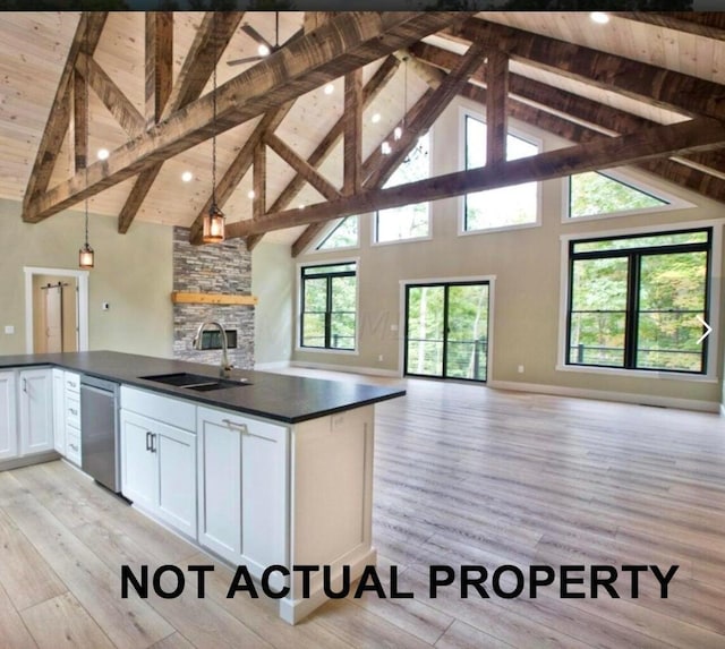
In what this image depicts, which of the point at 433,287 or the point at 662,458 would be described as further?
the point at 433,287

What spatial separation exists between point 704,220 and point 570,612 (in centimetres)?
622

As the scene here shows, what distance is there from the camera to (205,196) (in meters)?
8.39

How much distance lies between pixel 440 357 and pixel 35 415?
21.9 ft

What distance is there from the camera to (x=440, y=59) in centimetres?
667

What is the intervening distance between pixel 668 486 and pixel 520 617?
2264 mm

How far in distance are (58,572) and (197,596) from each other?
806 millimetres

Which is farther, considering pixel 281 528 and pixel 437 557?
pixel 437 557

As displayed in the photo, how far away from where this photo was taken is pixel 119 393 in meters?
2.87

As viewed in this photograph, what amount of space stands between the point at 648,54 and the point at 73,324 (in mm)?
8976

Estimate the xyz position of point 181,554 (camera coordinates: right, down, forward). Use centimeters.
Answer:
(-101, 129, 235)

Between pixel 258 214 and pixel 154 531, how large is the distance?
20.0 feet

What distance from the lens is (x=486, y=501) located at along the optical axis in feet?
9.98

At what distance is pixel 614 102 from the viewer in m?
5.04

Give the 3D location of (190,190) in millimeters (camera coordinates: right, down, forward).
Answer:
(-3302, -2572, 8062)

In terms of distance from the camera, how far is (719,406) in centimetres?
588

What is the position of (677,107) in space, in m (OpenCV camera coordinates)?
(2.78, -1.91, 3.69)

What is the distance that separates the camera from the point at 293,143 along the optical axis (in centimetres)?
815

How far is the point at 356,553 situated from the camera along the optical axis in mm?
2156

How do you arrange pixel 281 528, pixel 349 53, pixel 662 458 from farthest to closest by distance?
1. pixel 662 458
2. pixel 349 53
3. pixel 281 528

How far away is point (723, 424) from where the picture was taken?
5.28 meters

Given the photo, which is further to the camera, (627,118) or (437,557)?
(627,118)

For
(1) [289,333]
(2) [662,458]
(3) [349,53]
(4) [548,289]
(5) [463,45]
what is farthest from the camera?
(1) [289,333]
